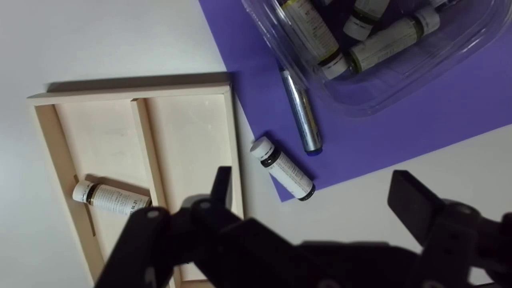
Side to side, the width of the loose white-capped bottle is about 0.024 m.
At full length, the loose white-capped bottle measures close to 0.081 m.
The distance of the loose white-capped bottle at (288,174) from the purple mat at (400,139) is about 0.125 m.
